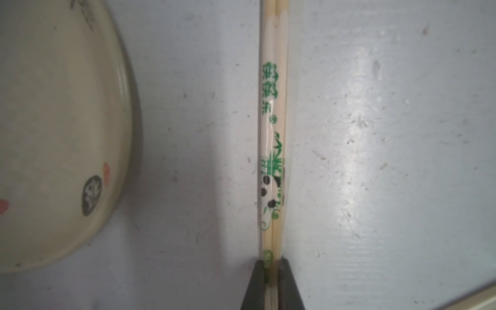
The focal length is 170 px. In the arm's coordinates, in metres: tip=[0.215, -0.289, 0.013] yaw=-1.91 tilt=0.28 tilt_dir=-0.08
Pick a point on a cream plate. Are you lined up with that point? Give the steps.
Cream plate: pixel (66, 99)
Where the gripper would land: (263, 265)
Gap right in the picture: about -0.089 m
Gap up in the picture: about 0.082 m
Picture right, in the arm's axes = (cos(yaw), sin(yaw)) = (cos(-1.91), sin(-1.91)) = (-0.333, -0.943)
Picture up, in the arm's axes = (-sin(yaw), cos(yaw)) = (0.943, -0.333)
Move = gap right * picture right + gap up * picture up = -0.089 * (-0.333, -0.943) + 0.082 * (0.943, -0.333) = (0.107, 0.057) m
Target = tip + move = (0.215, -0.289) + (0.107, 0.057) = (0.322, -0.232) m
Distance to move = sqrt(0.107^2 + 0.057^2) = 0.121 m
Lined up (within 0.02 m)? 0.121 >= 0.02, so no
